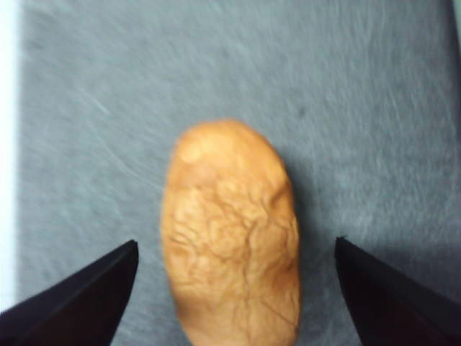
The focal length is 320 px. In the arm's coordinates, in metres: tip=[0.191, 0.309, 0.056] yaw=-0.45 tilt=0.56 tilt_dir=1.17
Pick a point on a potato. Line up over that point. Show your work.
Potato: pixel (230, 238)
Spot straight below the gripper: (238, 249)
Error right in the image: about -0.004 m
Error up in the image: about 0.005 m
Image right, in the arm's axes = (cos(yaw), sin(yaw)) = (cos(-0.45), sin(-0.45)) = (0.900, -0.435)
Image up, in the arm's axes = (-sin(yaw), cos(yaw)) = (0.435, 0.900)
Move = error right * image right + error up * image up = -0.004 * (0.900, -0.435) + 0.005 * (0.435, 0.900) = (-0.001, 0.006) m
Goal = tip + move = (0.191, 0.309) + (-0.001, 0.006) = (0.190, 0.315) m
Length of the move = sqrt((-0.001)^2 + 0.006^2) = 0.006 m
Lined up already (within 0.02 m)? 0.006 < 0.02, so yes
